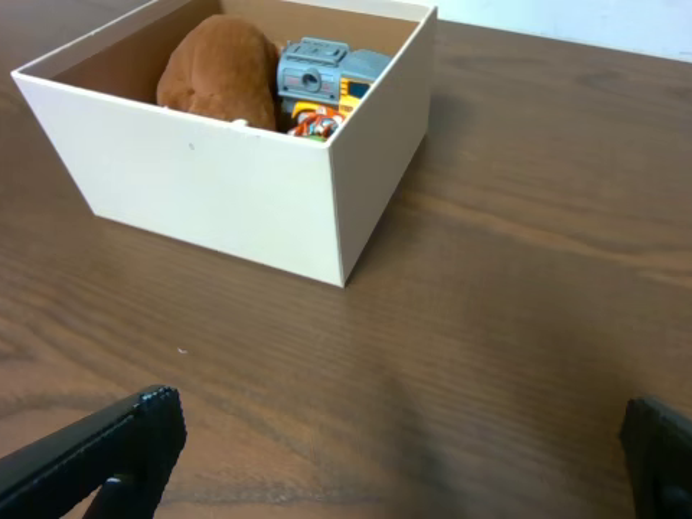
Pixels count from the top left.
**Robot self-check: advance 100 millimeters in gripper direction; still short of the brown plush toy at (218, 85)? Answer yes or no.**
yes

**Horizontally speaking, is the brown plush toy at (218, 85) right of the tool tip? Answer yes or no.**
no

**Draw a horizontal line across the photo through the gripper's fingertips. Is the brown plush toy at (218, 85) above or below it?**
above

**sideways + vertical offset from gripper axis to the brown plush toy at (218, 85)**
left by 121 millimeters / up by 47 millimeters

